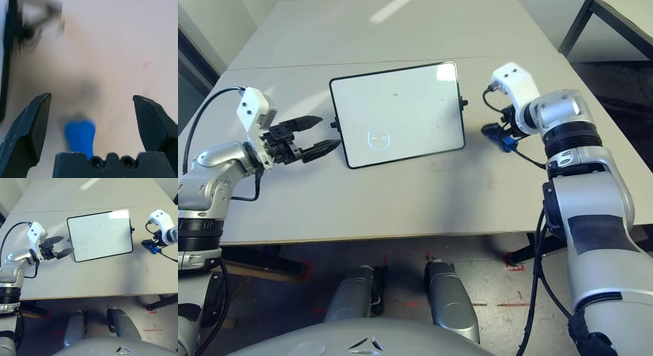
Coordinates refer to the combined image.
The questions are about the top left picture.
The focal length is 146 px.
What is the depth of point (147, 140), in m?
0.10
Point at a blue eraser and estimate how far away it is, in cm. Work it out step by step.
Location: (79, 137)
Opposite edges: (66, 139), (93, 139)
Size in pixels = 93 - 66 = 27 px
Actual size: about 2.8 cm
Depth = focal length * actual size / size in pixels = 146 * 2.8 / 27 = 15.1 cm
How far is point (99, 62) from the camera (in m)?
0.15
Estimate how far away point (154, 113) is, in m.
0.09
